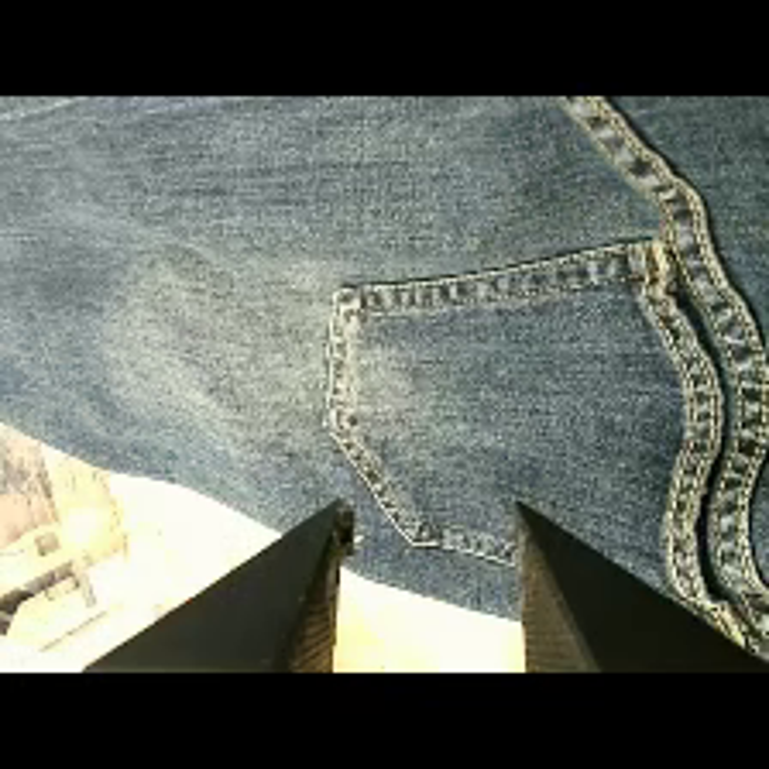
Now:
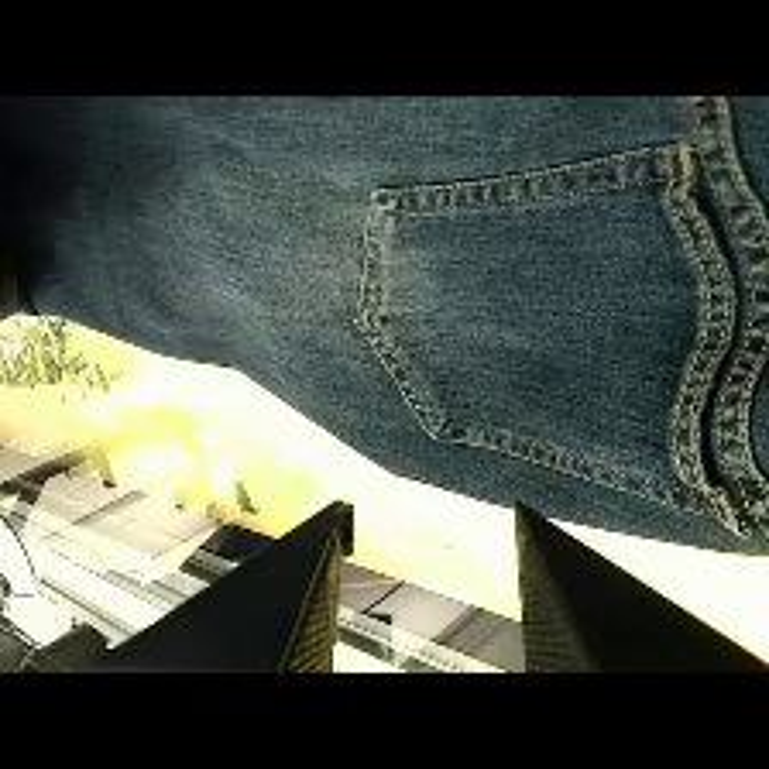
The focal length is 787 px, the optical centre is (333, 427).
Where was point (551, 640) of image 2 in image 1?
on the gripper
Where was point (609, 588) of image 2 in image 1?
on the gripper
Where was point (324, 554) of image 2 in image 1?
on the gripper
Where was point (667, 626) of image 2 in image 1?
on the gripper
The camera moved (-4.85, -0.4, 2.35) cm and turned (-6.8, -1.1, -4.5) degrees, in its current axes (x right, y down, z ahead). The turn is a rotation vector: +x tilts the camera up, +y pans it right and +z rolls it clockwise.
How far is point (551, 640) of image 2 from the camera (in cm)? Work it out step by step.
In image 1: it moves with the camera, so can't triangulate
Depth ≈ 13.7 cm
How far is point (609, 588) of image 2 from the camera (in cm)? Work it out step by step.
In image 1: it moves with the camera, so can't triangulate
Depth ≈ 12.2 cm
